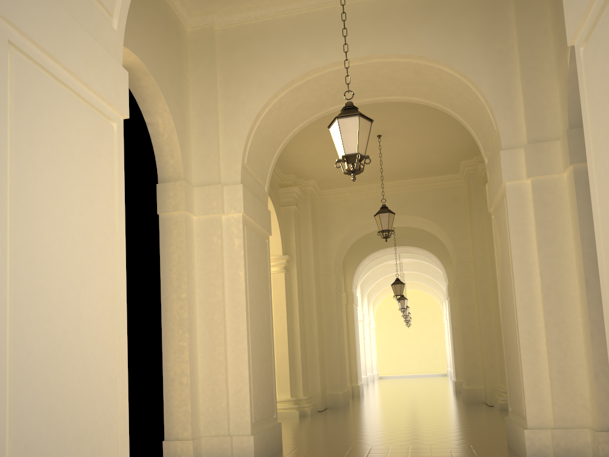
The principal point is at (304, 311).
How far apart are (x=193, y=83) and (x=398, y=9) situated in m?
3.11

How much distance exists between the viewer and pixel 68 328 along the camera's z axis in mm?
3601

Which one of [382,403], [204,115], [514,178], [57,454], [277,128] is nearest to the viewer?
[57,454]

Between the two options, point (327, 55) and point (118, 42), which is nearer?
point (118, 42)

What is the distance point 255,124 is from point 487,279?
8570 mm

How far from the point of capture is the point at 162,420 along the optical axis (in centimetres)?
703

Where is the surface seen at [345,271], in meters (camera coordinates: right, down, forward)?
(1.61, -1.58, 20.34)

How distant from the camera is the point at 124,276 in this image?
434 cm

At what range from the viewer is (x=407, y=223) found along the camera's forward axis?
16.5 meters

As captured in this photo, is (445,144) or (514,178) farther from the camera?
(445,144)

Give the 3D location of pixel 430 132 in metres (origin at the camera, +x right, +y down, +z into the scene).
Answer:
(2.97, -4.20, 12.24)

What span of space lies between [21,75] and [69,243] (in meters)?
1.09

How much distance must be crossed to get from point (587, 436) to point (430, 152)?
9.11m

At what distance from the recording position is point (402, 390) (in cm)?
2242

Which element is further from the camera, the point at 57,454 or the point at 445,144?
the point at 445,144

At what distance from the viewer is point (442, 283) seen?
93.0 feet

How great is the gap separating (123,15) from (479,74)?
183 inches

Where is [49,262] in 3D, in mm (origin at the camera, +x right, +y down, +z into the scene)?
(-1694, -324, 3454)

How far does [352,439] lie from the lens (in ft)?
30.0

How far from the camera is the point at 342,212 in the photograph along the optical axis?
15.9m

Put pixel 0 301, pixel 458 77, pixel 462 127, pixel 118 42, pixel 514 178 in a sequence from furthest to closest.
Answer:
pixel 462 127
pixel 458 77
pixel 514 178
pixel 118 42
pixel 0 301

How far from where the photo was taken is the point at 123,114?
4.46 m

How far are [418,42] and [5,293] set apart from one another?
6403 mm
